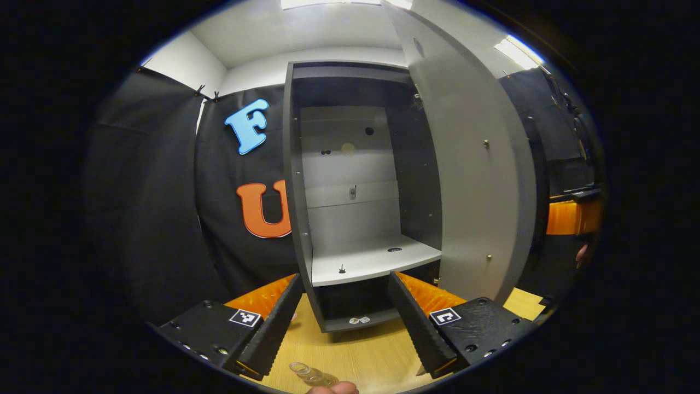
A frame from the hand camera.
Question: Does the pale shelf seen at (x=372, y=262) sit beyond the 40 in mark from the camera? Reply YES or NO.
Answer: NO

Question: how about the point at (x=389, y=199), is it farther than 30 in from the camera
Reply YES or NO.
Answer: NO

Question: Report the depth value at the point at (x=240, y=307). (Unit: inches)
Answer: 3.0 in

Question: How far is the point at (x=443, y=314) from me, looking through this camera? (Unit: inches)
Answer: 2.6 in

Question: depth of the point at (x=267, y=97)
(Unit: inches)
Answer: 27.8 in

Question: How far away from the viewer does the point at (x=227, y=260) sit? (Unit: inches)
Answer: 27.0 in

Question: Distance of the point at (x=443, y=314) relative to the pale shelf seen at (x=372, y=262)? (Unit: inches)
Answer: 14.2 in

